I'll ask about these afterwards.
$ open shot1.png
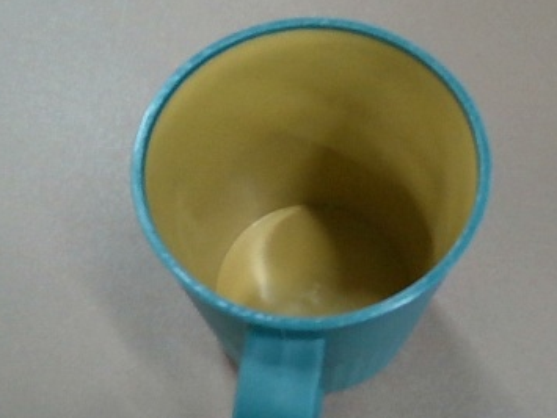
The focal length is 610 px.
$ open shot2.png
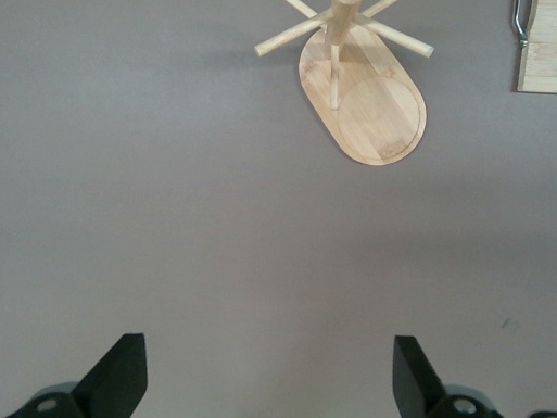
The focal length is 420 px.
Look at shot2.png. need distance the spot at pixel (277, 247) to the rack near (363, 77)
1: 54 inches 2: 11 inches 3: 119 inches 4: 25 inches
2
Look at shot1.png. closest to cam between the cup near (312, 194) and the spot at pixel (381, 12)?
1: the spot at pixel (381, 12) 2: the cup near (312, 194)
2
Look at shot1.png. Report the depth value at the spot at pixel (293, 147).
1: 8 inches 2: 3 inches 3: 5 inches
1
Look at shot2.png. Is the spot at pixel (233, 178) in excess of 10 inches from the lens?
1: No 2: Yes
2
